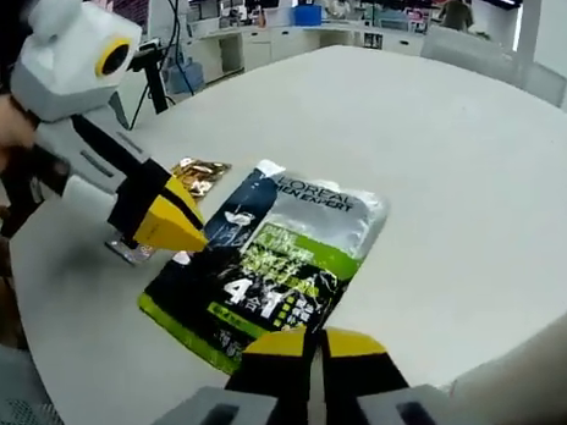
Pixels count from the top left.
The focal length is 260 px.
How far from the camera would you say pixel (115, 170) is?
Answer:
~12.4 cm
How far away from the viewer does pixel (486, 112) sit?
Answer:
~32.9 cm
Give the range difference of pixel (456, 143) relative to pixel (423, 373).
Answer:
~15.3 cm
How far into the scene is pixel (446, 22), counting from the camera?
Answer:
~221.3 cm
Please report the distance between the lens and pixel (345, 84).
Answer:
~41.3 cm
Depth reading at pixel (325, 33)?
Answer:
~232.1 cm
How much is the distance from pixel (325, 33) to pixel (423, 373)?
Answer:
~305.4 cm
What distance is there between pixel (486, 112) and pixel (446, 22)?
Answer:
~350.6 cm
